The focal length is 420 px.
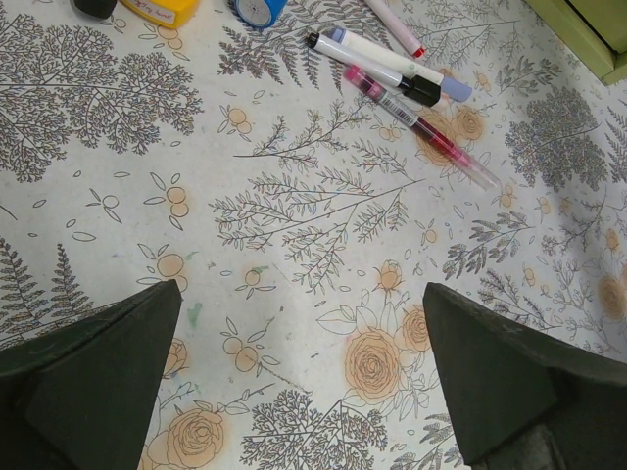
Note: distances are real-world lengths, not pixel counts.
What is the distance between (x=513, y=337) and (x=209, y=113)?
0.651 ft

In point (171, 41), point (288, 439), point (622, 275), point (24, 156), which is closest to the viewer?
point (24, 156)

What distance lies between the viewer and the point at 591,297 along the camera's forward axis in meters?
0.358

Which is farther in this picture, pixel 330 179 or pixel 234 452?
pixel 330 179

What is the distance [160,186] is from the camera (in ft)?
0.704

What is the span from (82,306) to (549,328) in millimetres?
320

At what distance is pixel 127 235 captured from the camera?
0.662 feet

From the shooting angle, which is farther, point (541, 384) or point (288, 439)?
point (288, 439)

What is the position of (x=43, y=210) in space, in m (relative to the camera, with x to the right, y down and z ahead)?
(-0.123, -0.011, 0.188)

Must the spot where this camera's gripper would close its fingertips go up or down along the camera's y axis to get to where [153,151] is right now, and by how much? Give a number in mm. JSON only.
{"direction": "up", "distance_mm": 64}

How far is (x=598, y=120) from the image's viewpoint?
0.430 m

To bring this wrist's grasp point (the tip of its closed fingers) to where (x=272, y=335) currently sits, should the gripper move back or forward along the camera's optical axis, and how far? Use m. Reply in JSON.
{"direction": "forward", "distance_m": 0.075}

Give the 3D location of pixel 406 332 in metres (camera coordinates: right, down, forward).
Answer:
(0.058, 0.061, 0.263)

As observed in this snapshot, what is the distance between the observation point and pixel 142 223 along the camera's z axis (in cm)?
20.6

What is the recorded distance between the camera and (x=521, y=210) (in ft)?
1.123

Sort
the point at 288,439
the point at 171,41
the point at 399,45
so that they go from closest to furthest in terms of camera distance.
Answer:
the point at 288,439
the point at 171,41
the point at 399,45

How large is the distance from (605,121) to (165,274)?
18.15 inches

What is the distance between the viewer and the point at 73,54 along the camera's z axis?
21.0 cm

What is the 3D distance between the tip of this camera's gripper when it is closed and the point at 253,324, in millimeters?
81

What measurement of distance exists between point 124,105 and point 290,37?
119mm

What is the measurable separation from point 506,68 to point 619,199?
0.175m

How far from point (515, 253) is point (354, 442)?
7.61 inches

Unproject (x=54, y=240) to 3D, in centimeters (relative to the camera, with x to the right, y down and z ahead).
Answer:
(-11.7, 0.2, 18.7)

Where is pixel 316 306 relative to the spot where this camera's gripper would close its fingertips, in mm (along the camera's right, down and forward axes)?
(7, 21, 90)

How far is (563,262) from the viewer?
13.84 inches

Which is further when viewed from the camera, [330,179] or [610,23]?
[610,23]

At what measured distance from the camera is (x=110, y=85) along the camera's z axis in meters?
0.215
